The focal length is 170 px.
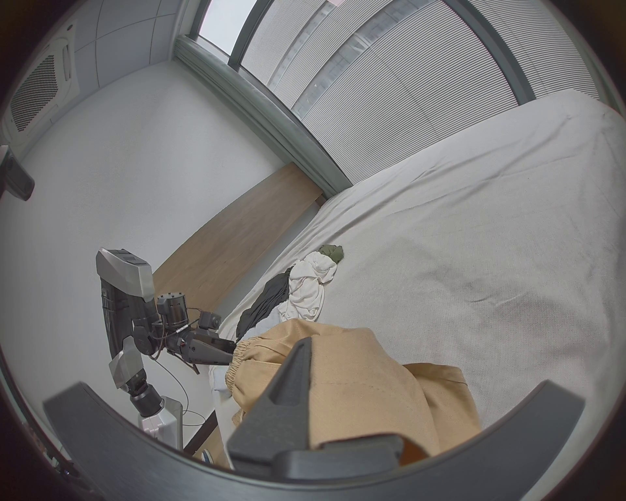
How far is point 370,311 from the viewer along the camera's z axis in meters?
0.29

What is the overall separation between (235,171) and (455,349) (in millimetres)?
1447

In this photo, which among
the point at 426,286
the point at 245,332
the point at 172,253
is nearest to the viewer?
the point at 426,286

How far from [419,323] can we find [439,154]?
0.73 metres

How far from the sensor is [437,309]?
197mm

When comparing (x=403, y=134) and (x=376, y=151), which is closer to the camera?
(x=403, y=134)

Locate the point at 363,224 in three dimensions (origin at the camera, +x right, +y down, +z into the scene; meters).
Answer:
(0.181, -0.094, 0.581)

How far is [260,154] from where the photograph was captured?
129.8cm

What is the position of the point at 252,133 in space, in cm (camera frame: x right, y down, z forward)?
(-54.4, -105.8, 128.2)

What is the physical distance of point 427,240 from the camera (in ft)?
1.00

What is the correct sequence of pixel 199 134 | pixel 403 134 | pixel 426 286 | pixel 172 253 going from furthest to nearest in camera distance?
pixel 199 134 → pixel 403 134 → pixel 172 253 → pixel 426 286

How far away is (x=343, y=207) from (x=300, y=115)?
0.94m

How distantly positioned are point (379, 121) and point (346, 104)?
0.26 meters

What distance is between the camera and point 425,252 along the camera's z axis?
289 mm

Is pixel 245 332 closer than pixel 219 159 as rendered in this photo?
Yes

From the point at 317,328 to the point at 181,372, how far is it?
110.4cm

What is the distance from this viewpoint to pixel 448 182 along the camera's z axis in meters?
0.38

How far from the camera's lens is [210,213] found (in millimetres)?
1001

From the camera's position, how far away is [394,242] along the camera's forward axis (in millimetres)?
385

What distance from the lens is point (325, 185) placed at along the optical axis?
4.487ft

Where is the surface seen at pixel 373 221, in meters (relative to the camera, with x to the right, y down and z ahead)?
(0.203, -0.098, 0.541)

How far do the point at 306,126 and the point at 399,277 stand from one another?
1423 millimetres

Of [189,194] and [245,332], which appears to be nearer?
[245,332]
